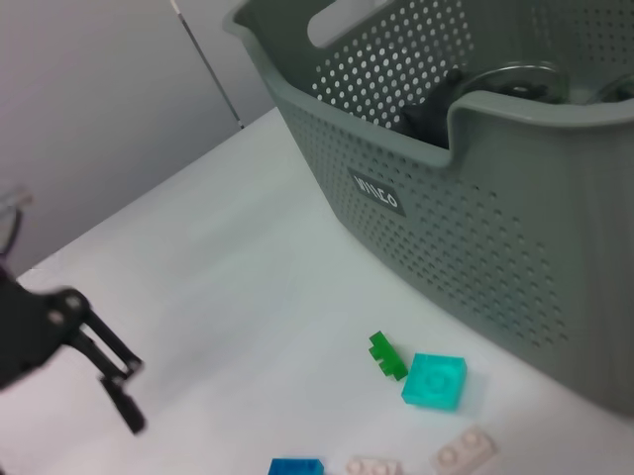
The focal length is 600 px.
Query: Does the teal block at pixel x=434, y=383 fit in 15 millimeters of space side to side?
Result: Nope.
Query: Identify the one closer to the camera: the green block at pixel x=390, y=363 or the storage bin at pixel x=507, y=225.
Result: The storage bin.
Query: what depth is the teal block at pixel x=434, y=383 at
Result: 362 millimeters.
